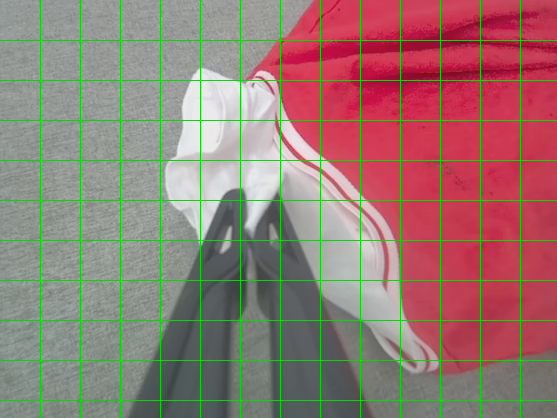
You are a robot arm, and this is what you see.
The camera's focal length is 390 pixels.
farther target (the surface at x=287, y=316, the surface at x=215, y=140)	surface at x=215, y=140
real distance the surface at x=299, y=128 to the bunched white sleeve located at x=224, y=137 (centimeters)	7.3
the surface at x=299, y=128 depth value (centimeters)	20.9
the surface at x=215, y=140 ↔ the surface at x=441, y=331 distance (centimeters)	12.2
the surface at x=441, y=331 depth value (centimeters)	16.9
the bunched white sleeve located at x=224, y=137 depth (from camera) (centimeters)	14.6
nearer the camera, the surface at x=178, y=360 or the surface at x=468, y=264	surface at x=178, y=360
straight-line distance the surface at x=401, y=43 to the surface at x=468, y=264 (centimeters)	14.0
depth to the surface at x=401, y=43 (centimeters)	23.8
